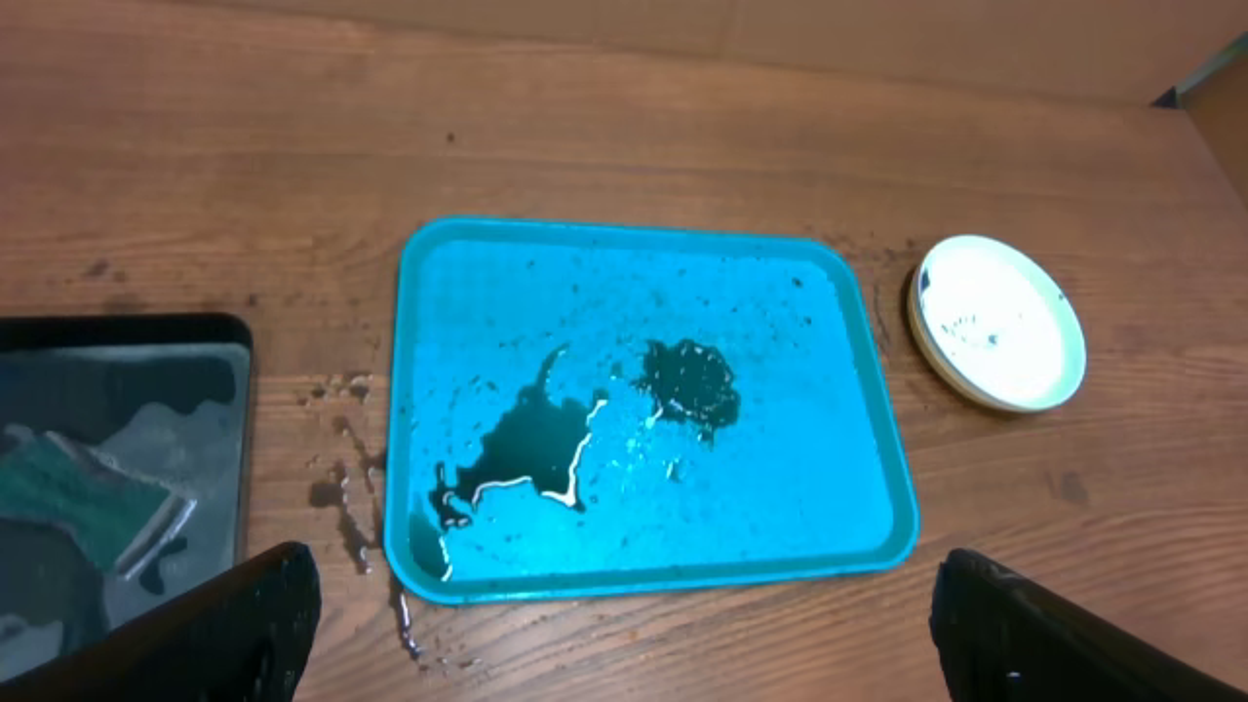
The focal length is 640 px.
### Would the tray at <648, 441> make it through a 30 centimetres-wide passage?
Nope.

